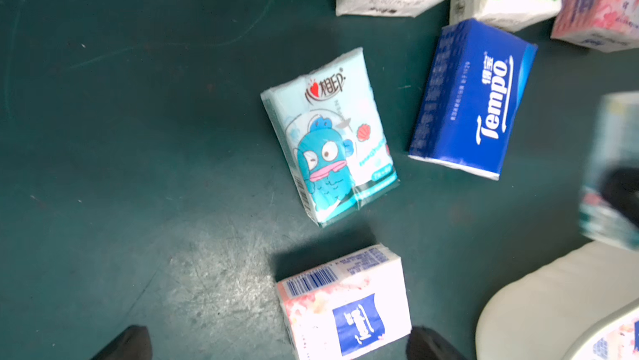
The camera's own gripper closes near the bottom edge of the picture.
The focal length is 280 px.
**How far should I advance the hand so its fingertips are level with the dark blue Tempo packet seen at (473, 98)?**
94 millimeters

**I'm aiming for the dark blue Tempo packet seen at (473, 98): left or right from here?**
right

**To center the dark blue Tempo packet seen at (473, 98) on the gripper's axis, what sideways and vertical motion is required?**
right: 105 millimeters and up: 59 millimeters

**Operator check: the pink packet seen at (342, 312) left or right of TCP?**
right

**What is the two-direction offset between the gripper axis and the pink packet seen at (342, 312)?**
right: 35 millimeters and down: 42 millimeters

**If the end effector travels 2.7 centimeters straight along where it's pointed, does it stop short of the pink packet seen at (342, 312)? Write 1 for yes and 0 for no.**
1

